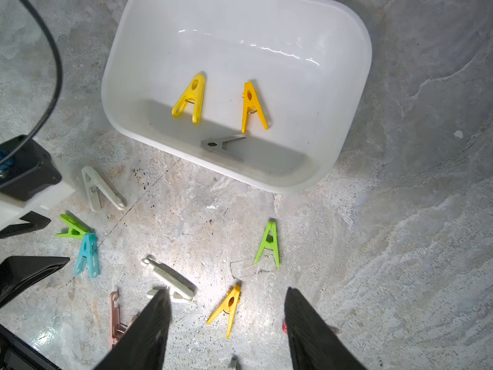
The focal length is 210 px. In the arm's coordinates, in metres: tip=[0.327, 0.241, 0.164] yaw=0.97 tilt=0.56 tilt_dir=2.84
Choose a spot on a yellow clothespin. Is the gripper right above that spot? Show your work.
Yellow clothespin: at (192, 96)
Going straight down, the gripper lands at: (248, 238)
Offset right in the image ≈ -0.068 m
Offset up in the image ≈ 0.162 m
Image right, in the arm's axes = (cos(yaw), sin(yaw)) = (cos(0.97), sin(0.97)) = (0.565, 0.825)
Image up, in the arm's axes = (-sin(yaw), cos(yaw)) = (-0.825, 0.565)
Move = offset right * image right + offset up * image up = -0.068 * (0.565, 0.825) + 0.162 * (-0.825, 0.565) = (-0.172, 0.035) m
New position = tip + move = (0.327, 0.241) + (-0.172, 0.035) = (0.155, 0.276) m
Distance to move = sqrt((-0.172)^2 + 0.035^2) = 0.176 m
Lined up (within 0.02 m)? 0.176 >= 0.02, so no
